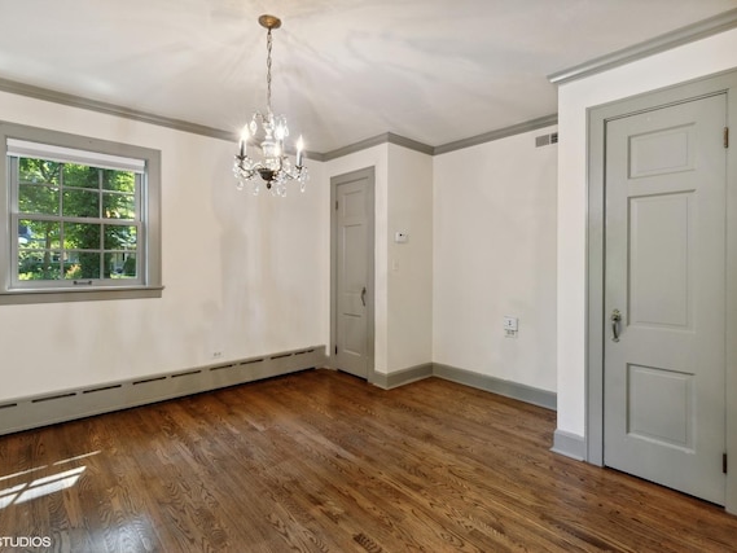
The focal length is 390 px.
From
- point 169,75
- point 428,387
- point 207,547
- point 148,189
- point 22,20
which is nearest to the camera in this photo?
point 207,547

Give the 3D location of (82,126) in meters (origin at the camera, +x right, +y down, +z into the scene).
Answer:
(-2.44, -1.28, 3.28)

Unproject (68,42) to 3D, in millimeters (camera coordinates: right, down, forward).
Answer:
(-1908, -1487, 2443)

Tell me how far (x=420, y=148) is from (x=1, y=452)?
4.55 m

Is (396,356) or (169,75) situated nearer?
(169,75)

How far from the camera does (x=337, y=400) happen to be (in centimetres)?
386

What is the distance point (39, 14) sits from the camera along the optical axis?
2169 mm

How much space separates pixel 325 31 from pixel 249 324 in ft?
9.84

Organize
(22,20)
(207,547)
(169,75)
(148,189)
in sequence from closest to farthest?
(207,547) < (22,20) < (169,75) < (148,189)

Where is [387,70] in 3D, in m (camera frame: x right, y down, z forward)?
(0.14, -1.49, 2.85)

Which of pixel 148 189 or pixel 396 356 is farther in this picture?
pixel 396 356

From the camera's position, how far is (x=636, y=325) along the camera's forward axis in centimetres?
257

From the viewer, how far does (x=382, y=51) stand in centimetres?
258

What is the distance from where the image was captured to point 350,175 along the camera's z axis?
460 cm

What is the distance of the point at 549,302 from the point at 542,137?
60.8 inches

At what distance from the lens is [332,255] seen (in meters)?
4.88

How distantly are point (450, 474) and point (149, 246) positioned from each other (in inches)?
126

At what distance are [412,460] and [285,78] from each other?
294 cm

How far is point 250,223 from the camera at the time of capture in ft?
14.1

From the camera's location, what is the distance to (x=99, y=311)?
3387 millimetres

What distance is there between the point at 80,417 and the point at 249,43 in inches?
129

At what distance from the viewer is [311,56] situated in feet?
8.66
